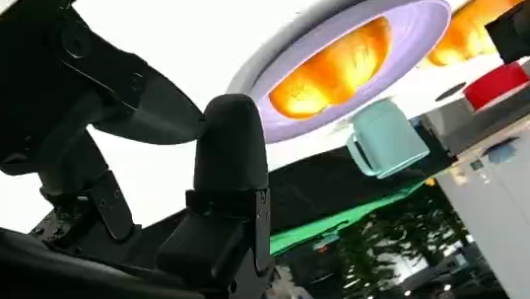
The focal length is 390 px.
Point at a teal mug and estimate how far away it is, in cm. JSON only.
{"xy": [383, 135], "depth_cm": 53.3}
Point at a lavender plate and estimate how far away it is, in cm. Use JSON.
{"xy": [428, 18], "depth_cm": 32.0}
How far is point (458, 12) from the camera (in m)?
0.371
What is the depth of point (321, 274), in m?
3.091
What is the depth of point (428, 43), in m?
0.348
